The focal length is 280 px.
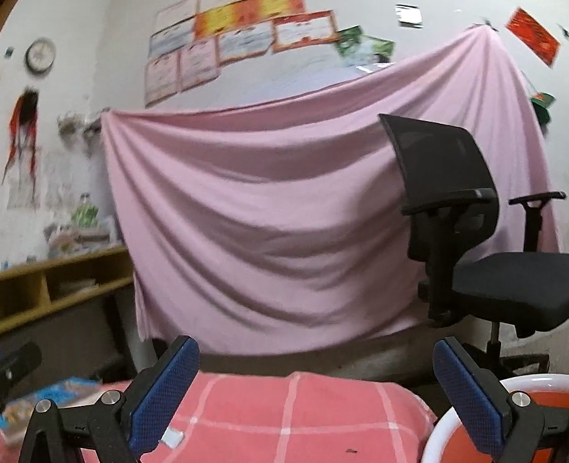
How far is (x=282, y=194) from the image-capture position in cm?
99.7

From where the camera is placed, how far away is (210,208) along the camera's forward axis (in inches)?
39.75

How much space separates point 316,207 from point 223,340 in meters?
0.604

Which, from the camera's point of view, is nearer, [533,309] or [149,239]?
[533,309]

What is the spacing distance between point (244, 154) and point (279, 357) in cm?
80.1

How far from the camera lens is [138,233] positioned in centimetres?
104.3

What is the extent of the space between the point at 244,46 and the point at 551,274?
54.41 inches

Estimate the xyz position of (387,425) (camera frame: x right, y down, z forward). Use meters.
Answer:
(0.094, 0.182, 0.205)

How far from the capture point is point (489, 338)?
2.941 ft

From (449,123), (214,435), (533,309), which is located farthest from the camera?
(449,123)

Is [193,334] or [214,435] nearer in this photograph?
[214,435]

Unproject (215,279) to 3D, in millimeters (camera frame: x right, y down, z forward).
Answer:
(-258, 176, 1016)

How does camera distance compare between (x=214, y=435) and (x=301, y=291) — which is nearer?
(x=214, y=435)

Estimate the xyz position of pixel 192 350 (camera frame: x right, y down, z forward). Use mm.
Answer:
(-38, 46, 100)

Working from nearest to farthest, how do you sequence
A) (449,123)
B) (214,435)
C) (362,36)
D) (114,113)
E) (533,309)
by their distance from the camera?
(214,435), (533,309), (449,123), (362,36), (114,113)

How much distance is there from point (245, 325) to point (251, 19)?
1353 millimetres

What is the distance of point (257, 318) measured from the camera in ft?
3.278

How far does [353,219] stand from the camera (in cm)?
93.2

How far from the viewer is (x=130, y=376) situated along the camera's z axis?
118.4cm

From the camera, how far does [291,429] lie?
0.730 ft

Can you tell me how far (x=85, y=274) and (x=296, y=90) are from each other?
1.125 meters

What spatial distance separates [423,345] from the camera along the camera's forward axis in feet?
3.184

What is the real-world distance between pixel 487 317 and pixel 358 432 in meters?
0.420
